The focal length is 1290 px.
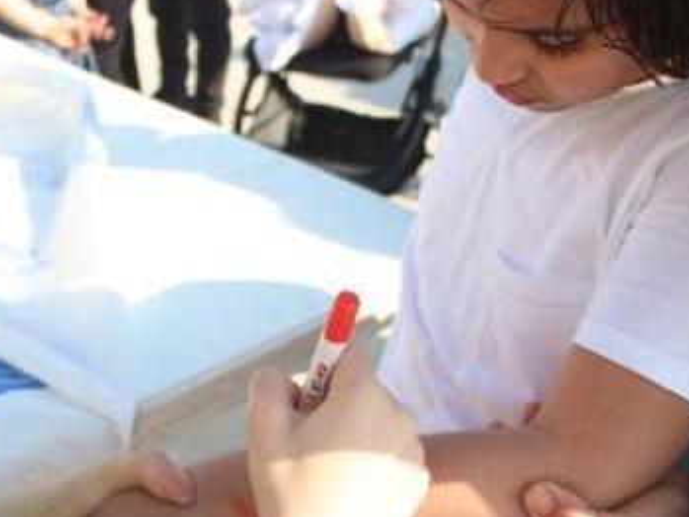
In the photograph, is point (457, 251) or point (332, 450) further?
point (457, 251)

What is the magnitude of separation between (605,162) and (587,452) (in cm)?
22

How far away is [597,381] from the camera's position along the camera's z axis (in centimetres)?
90

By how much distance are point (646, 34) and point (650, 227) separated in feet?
0.44

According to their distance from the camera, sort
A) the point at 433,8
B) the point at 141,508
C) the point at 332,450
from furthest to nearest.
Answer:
the point at 433,8 > the point at 141,508 > the point at 332,450

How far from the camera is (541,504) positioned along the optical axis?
889mm

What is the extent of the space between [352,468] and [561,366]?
23 cm

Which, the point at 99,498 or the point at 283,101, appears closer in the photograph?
the point at 99,498

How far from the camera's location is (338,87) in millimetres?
4375

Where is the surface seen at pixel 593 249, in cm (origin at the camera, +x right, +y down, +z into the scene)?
(19, -1, 98)

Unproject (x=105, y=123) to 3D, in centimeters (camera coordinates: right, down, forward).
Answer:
(-37, -21, 200)

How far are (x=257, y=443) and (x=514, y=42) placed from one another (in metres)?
0.34

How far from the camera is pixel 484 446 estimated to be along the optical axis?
36.3 inches

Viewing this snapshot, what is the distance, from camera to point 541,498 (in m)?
0.89

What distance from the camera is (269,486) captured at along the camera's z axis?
2.71ft

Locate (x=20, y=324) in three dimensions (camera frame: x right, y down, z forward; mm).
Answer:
(-360, 74, 1422)

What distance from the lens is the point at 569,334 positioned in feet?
3.32

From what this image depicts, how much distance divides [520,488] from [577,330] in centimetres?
12

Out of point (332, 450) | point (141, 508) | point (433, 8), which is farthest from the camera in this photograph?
point (433, 8)

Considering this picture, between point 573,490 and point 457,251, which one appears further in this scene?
point 457,251

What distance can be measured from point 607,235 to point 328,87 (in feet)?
11.3

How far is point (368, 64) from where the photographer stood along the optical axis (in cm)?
299

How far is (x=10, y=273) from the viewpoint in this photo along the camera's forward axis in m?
1.49
